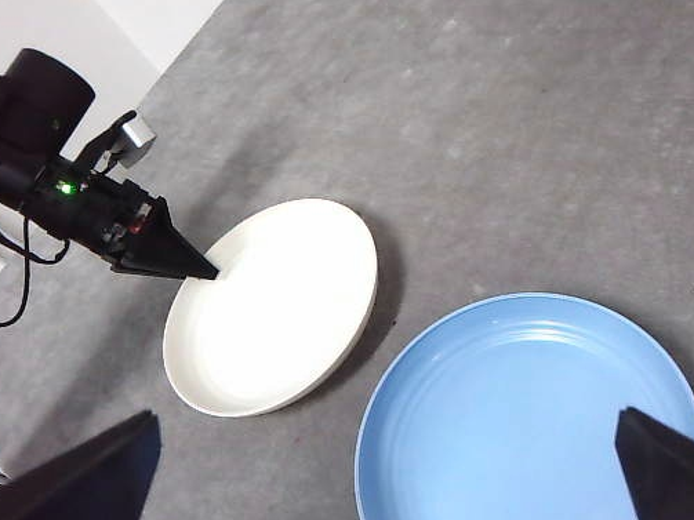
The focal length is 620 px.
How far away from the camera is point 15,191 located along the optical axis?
46.4 cm

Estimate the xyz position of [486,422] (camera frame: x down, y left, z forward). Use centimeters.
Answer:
(10.1, -8.6, 37.6)

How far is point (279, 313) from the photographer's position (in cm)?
51.6

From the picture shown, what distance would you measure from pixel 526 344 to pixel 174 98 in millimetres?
616

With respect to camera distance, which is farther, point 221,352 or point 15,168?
point 221,352

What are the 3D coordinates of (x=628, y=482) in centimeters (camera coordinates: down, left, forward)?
(4.2, -5.3, 11.3)

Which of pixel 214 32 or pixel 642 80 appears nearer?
pixel 642 80

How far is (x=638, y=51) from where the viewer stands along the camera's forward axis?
1.638ft

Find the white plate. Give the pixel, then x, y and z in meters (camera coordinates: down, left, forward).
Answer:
[273, 308], at (0.041, 0.061, 0.524)

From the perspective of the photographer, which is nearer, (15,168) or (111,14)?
(15,168)

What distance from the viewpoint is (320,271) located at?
518 mm

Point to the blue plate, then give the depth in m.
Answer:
(527, 455), 0.356 m

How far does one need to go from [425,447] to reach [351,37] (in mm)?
498

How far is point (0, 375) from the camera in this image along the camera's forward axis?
0.664 m

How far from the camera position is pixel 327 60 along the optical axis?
714mm

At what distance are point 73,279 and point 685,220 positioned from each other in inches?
23.79

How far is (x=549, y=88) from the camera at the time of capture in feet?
1.718

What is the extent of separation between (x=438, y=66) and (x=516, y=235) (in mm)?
236

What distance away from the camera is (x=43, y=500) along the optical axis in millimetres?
90
